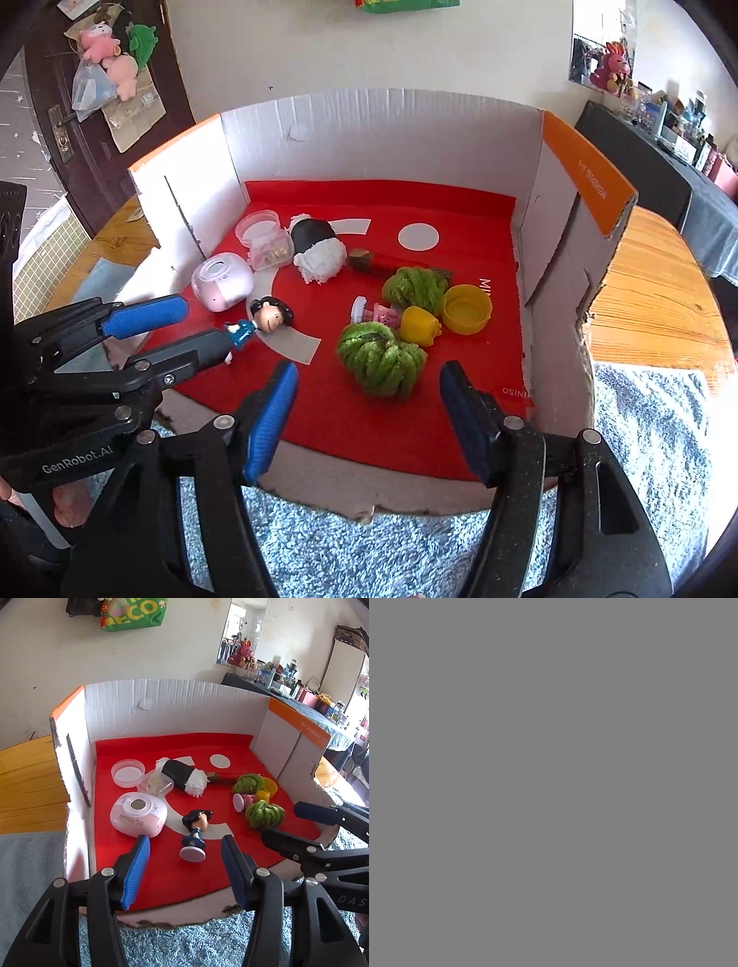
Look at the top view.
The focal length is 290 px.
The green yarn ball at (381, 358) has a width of 3 centimetres.
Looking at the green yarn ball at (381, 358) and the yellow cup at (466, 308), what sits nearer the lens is the green yarn ball.
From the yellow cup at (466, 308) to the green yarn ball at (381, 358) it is 7 centimetres.
